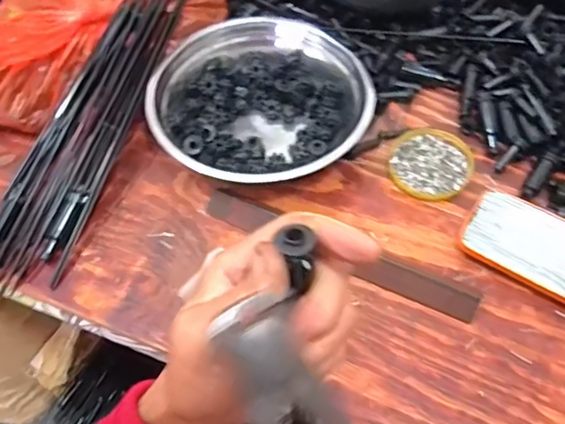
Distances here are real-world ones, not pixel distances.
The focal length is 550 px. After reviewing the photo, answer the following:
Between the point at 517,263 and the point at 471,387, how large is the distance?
0.121 metres

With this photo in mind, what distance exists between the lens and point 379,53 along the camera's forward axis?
64.4 cm

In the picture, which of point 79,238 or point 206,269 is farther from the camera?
point 79,238

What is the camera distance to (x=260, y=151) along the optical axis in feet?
1.894

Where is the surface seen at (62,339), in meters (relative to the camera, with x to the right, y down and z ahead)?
(-0.427, 0.247, 1.079)

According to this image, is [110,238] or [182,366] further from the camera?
[110,238]

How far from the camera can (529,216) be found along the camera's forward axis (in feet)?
1.686

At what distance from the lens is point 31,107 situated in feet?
1.968

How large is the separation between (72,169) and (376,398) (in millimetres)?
362

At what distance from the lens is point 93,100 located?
57.1 cm

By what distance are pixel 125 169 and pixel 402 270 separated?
30.6 centimetres

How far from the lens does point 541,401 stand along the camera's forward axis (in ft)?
1.441

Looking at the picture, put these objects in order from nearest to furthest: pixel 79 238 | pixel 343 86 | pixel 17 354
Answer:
pixel 79 238, pixel 343 86, pixel 17 354

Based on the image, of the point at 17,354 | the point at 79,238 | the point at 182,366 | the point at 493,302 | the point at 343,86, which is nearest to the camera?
the point at 182,366

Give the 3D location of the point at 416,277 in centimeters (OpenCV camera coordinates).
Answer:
(12.5, 6.1, 50.8)

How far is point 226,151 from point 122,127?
4.31 inches

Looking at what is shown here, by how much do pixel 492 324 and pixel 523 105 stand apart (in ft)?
0.808

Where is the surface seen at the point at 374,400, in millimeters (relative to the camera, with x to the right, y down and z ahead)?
(75, 153, 444)

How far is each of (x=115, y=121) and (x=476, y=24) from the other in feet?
1.378

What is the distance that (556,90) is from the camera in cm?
57.8

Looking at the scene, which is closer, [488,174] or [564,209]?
[564,209]

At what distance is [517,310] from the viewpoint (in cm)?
48.4

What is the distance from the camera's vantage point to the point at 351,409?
1.442 feet
